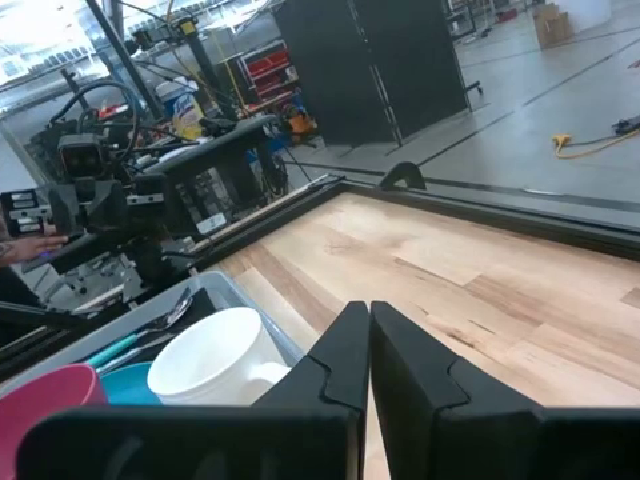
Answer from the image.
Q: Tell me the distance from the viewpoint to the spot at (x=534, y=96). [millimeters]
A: 3590 mm
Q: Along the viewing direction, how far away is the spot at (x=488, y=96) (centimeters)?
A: 389.9 cm
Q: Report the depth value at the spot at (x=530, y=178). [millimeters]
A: 2597 mm
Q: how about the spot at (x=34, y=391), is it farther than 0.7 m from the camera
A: no
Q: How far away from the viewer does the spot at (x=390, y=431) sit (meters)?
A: 0.082 m
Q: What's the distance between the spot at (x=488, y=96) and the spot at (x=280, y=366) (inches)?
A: 164.0 in
